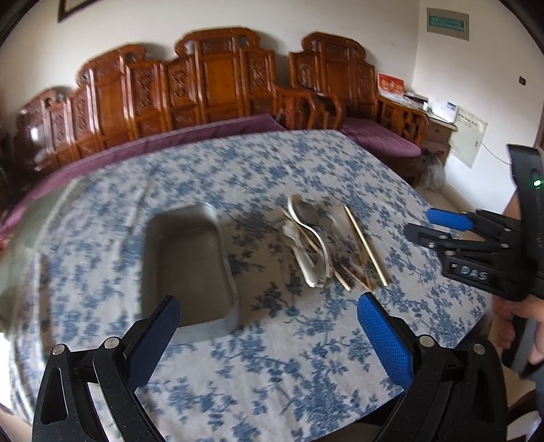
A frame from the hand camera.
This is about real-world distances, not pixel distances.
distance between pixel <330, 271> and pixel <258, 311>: 12.1 cm.
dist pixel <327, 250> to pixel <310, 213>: 9.6 cm.
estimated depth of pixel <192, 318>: 25.8 cm.
